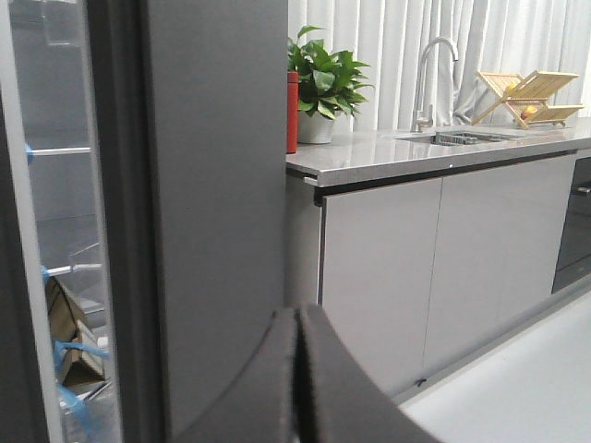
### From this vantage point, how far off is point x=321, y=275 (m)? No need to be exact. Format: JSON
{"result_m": 1.13}

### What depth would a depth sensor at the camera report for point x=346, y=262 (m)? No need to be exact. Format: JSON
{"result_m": 1.19}

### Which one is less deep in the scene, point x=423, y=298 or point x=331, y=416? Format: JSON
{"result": "point x=331, y=416"}

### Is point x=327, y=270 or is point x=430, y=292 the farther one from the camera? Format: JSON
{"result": "point x=430, y=292"}

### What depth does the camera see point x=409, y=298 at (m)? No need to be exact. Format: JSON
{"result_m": 1.40}

